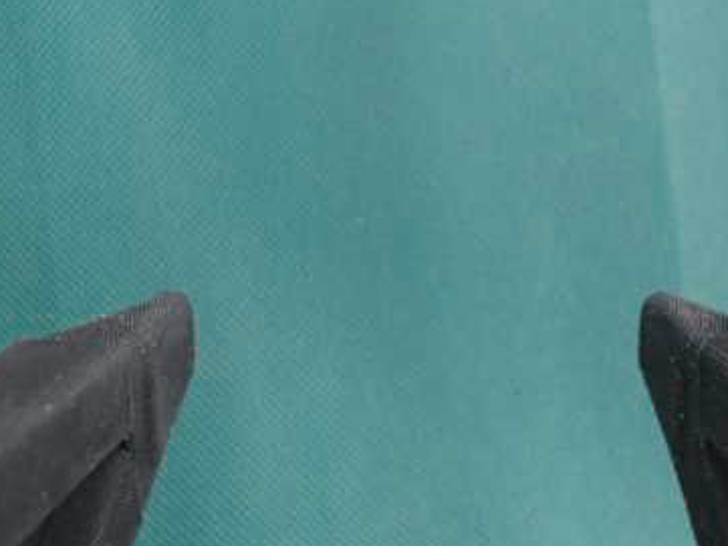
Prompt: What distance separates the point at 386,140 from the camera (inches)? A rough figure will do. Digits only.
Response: 10

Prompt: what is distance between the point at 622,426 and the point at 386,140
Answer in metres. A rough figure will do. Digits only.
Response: 0.07

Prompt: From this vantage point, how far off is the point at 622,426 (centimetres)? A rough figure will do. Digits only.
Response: 25

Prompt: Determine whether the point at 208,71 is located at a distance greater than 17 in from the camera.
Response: no

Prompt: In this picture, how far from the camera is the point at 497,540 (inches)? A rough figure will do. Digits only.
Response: 10

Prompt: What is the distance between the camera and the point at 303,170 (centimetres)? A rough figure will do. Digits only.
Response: 26

